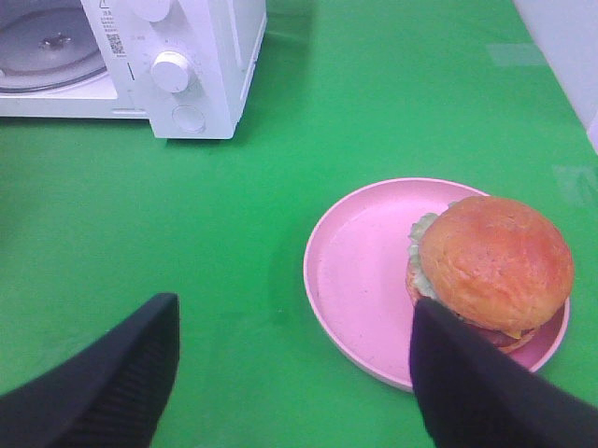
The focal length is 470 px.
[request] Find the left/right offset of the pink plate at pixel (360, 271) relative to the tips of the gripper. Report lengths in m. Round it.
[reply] right 0.06m
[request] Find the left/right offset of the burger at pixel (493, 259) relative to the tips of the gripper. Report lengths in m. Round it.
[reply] right 0.13m
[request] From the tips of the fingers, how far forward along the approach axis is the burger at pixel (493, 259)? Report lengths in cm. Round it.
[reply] ~17cm
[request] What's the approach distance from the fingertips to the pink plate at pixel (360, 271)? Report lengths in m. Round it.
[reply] ~0.26m
